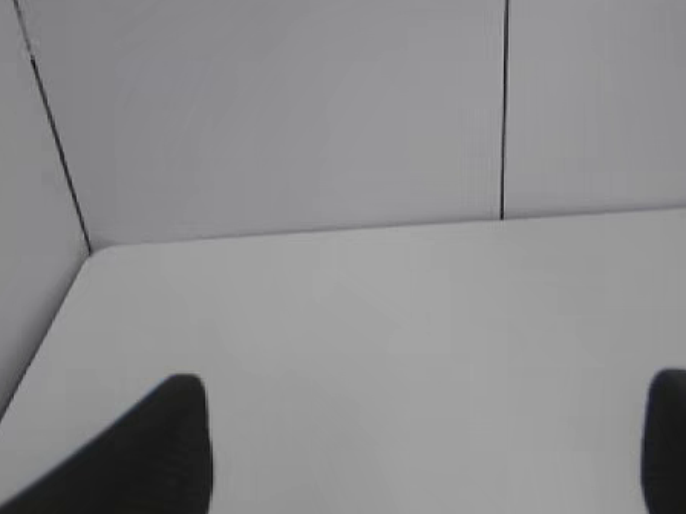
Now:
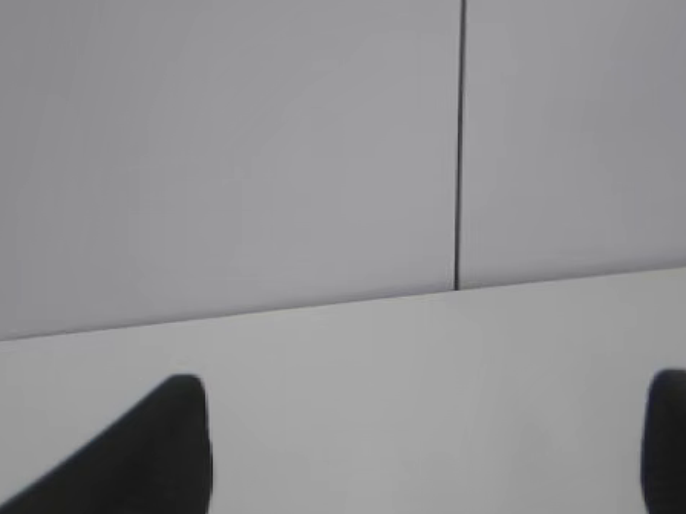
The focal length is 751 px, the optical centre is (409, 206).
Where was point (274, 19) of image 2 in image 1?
[392, 39]
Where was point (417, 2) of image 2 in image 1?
[487, 27]
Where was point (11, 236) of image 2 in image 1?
[221, 178]
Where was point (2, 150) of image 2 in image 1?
[218, 124]
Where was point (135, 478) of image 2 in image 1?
on the gripper
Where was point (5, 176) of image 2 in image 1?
[219, 140]
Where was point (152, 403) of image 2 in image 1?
on the gripper
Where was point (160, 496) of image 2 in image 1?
on the gripper
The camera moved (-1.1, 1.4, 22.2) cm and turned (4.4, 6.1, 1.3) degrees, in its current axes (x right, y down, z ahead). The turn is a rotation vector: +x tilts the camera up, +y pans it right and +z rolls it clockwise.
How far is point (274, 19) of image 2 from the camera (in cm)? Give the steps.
In image 1: (392, 39)
Lens distortion: small
With the camera's turn undone = (392, 39) rotated by (-4.4, -6.1, -1.3) degrees = (309, 99)
Shift in y = 99 - 19 = 80 px
Pixels from centre = 99 - 206 = -107 px
Depth = (focal length × move down - pixels from centre × move ahead) / shift = (751 × 1.4 - (-107) × 22.2) / 80 = (1051.4 - (-2375.4)) / 80 = 3426.8 / 80 = 42.8 cm
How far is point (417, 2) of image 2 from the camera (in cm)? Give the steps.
In image 1: (487, 27)
Lens distortion: small
With the camera's turn undone = (487, 27) rotated by (-4.4, -6.1, -1.3) degrees = (403, 87)
Shift in y = 87 - 2 = 85 px
Pixels from centre = 87 - 206 = -119 px
Depth = (focal length × move down - pixels from centre × move ahead) / shift = (751 × 1.4 - (-119) × 22.2) / 85 = (1051.4 - (-2641.8)) / 85 = 3693.2 / 85 = 43.4 cm
